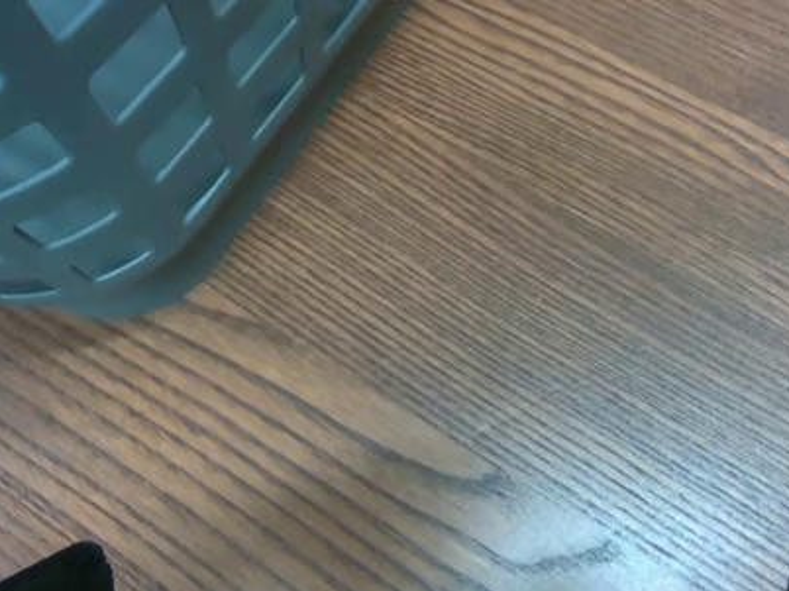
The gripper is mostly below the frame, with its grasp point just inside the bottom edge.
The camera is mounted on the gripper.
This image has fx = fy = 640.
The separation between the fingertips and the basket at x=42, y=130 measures 4 inches.
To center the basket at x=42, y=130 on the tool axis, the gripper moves 3 inches to the left and 2 inches up.
